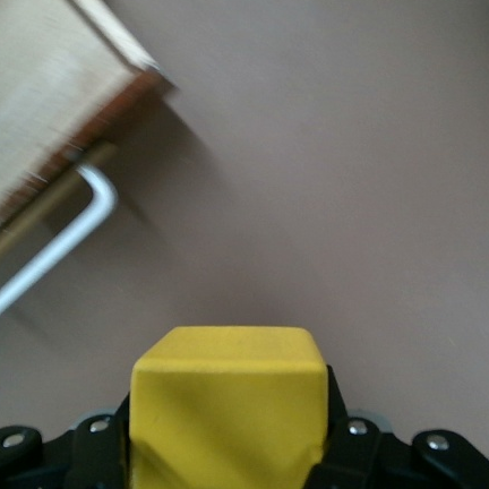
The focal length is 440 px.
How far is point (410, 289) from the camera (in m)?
0.46
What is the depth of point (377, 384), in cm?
46.8
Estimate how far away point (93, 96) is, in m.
0.31
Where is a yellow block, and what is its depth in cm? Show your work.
Pixel: (229, 402)
Edge pixels: (130, 413), (326, 413)
Size in pixels = 326 - 130 = 196 px
Real size ≈ 4.9 cm
Distance = focal length * real size / size in pixels = 440 * 4.9 / 196 = 11.0 cm
